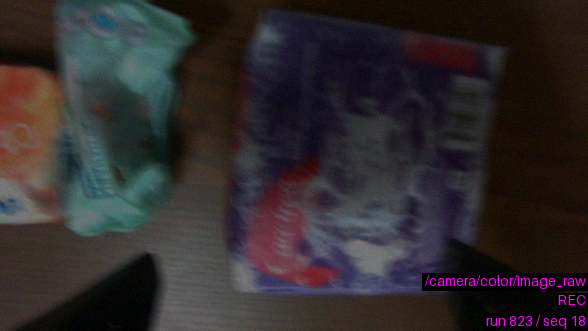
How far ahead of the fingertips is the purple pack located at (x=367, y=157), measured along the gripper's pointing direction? ~4.3 cm
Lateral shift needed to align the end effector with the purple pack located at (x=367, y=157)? 3.2 cm right
